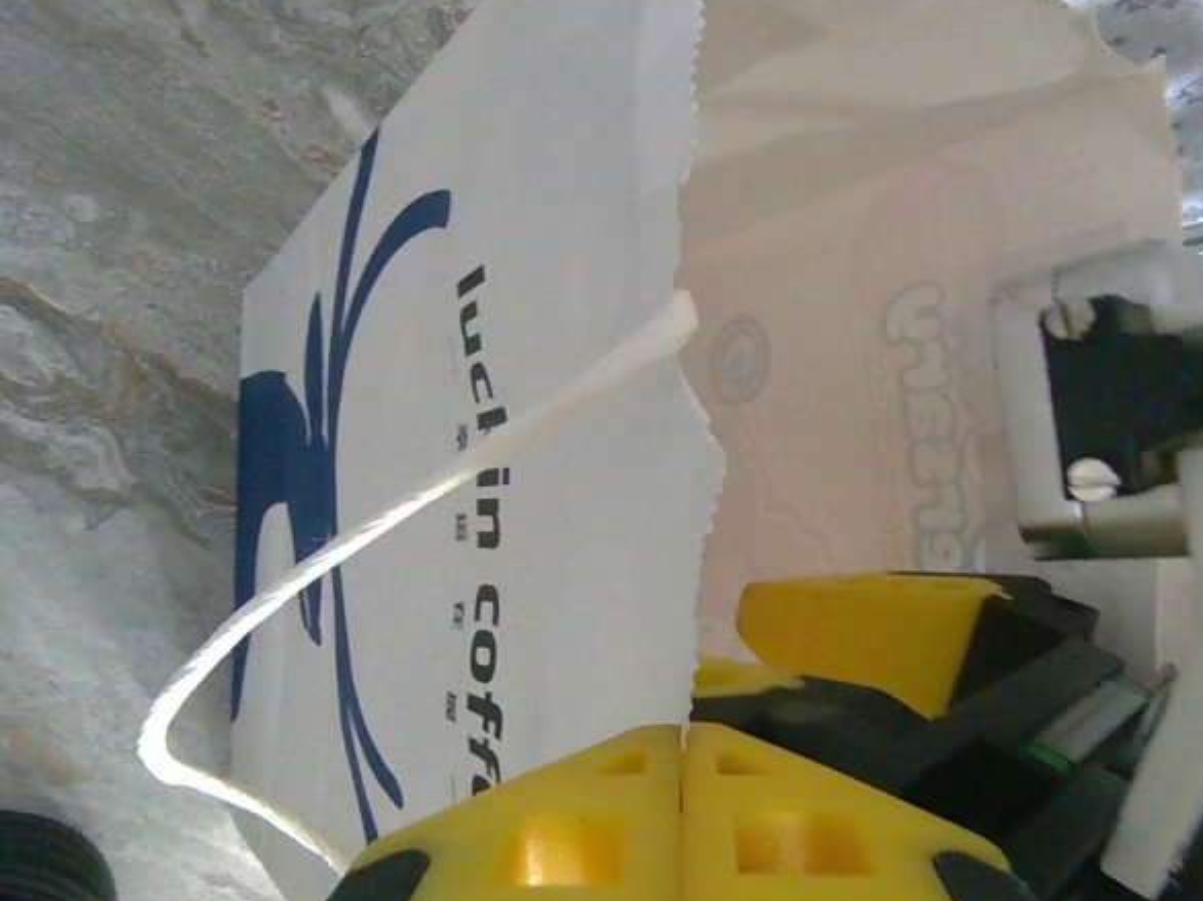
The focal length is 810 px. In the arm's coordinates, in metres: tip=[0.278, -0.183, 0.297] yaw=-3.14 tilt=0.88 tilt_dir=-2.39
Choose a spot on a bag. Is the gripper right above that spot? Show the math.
Bag: pixel (514, 386)
Spot straight below the gripper: (516, 723)
Gap right in the picture ~ -0.001 m
Gap up in the picture ~ 0.052 m
Picture right, in the arm's axes = (cos(yaw), sin(yaw)) = (cos(-3.14), sin(-3.14)) = (-1.000, -0.002)
Picture up, in the arm's axes = (-sin(yaw), cos(yaw)) = (0.002, -1.000)
Move = gap right * picture right + gap up * picture up = -0.001 * (-1.000, -0.002) + 0.052 * (0.002, -1.000) = (0.001, -0.052) m
Goal = tip + move = (0.278, -0.183) + (0.001, -0.052) = (0.279, -0.235) m
Distance to move = sqrt(0.001**2 + (-0.052)**2) = 0.052 m
Lined up (within 0.02 m)? 0.052 >= 0.02, so no
